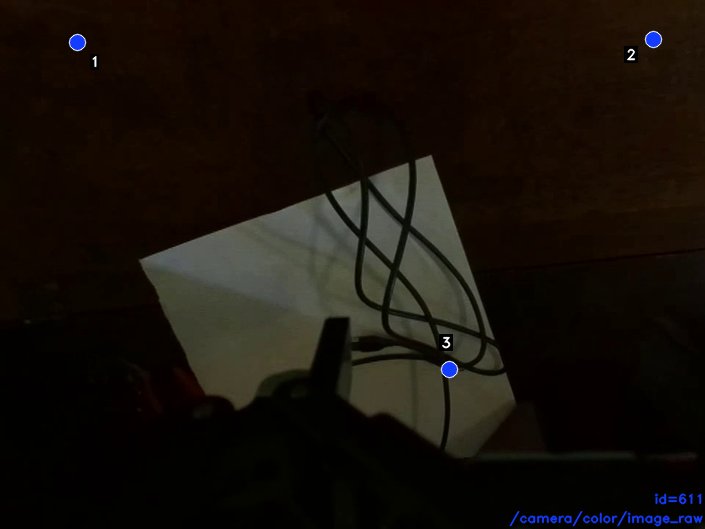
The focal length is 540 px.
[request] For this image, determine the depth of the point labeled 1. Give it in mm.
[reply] 395
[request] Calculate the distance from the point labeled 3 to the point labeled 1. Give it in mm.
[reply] 381
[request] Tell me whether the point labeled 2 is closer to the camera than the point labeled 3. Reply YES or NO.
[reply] YES
